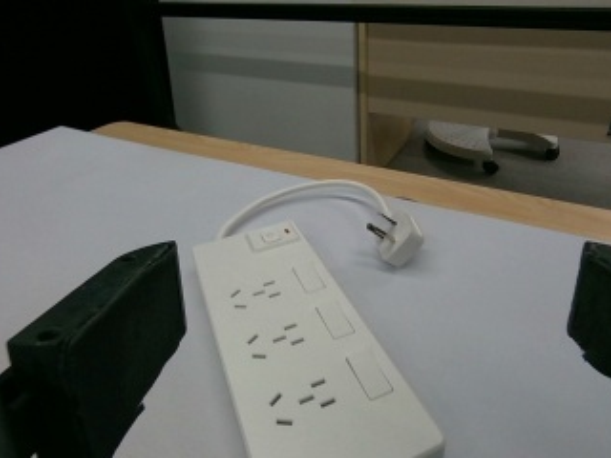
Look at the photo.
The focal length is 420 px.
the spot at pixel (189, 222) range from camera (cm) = 40.7
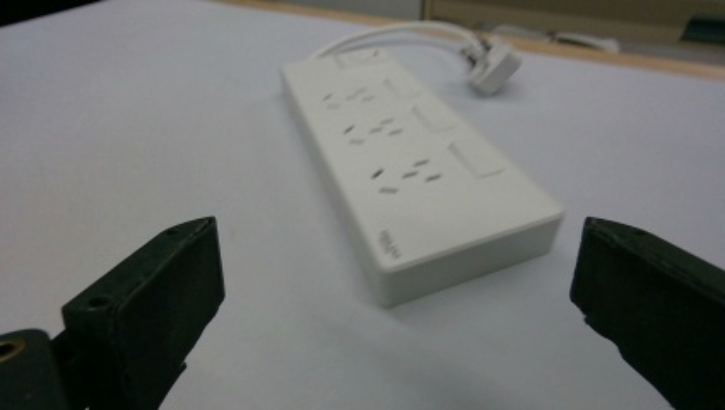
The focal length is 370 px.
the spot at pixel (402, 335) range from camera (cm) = 14.4
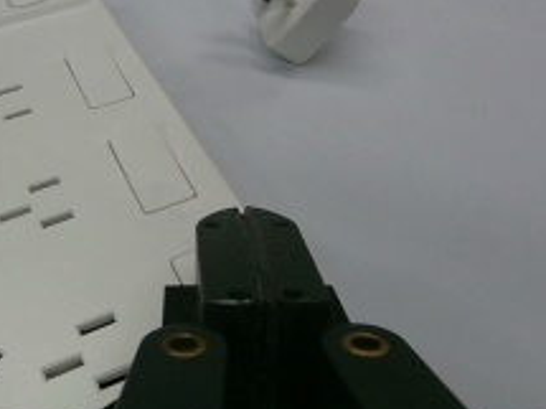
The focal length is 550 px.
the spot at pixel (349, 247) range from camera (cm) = 15.6
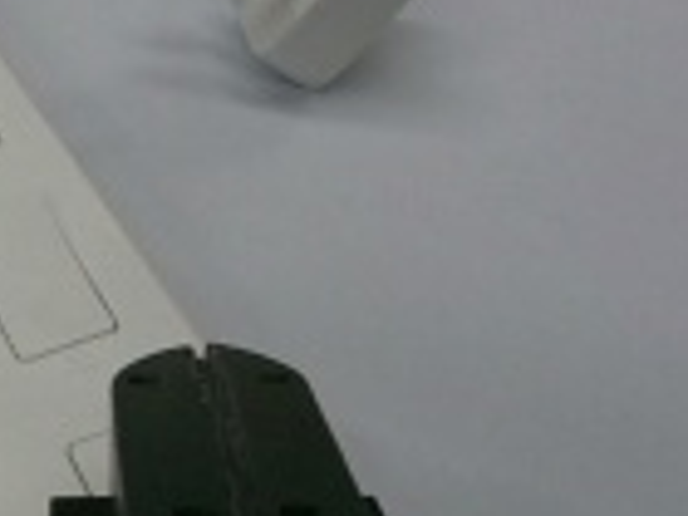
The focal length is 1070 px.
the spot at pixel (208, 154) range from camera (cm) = 20.1
